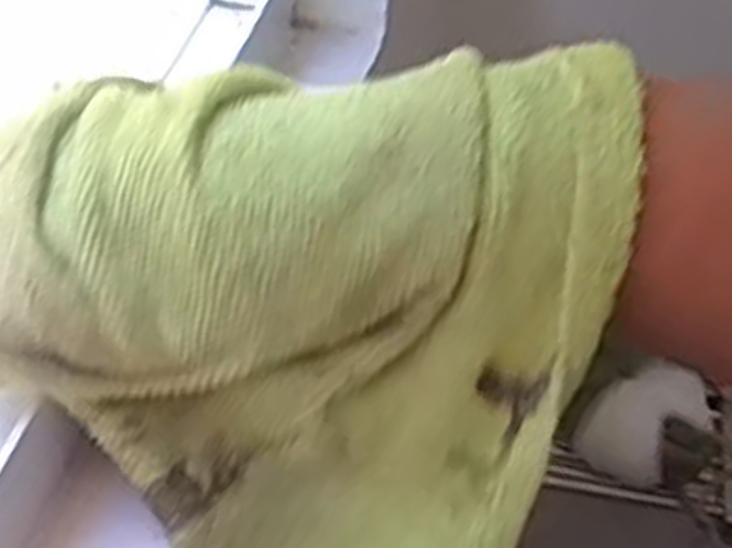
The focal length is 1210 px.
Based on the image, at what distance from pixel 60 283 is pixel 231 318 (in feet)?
0.131

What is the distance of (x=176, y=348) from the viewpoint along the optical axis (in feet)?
0.924

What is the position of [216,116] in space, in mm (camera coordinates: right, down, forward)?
(-35, -36, 277)

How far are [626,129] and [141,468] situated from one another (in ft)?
0.465

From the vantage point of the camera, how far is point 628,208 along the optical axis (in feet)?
0.941

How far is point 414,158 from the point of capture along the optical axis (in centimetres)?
27.9

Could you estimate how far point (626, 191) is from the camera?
11.25 inches

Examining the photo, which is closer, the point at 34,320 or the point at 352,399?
the point at 34,320

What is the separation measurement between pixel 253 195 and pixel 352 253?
0.026 m

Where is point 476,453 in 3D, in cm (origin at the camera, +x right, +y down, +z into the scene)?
(2.8, 4.7, 32.0)

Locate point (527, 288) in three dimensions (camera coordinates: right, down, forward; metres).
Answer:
(0.038, 0.004, 0.297)

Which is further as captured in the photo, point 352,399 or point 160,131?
point 352,399

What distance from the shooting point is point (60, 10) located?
2.746m

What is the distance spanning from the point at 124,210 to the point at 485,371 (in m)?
0.100

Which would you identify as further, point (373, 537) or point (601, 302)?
point (373, 537)

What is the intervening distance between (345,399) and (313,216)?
0.058 meters

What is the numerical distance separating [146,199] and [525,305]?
0.315 ft

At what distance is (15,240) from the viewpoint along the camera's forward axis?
0.271 m

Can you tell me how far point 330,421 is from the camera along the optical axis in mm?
311

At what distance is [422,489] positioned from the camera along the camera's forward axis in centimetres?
32.4

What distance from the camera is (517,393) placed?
12.26 inches
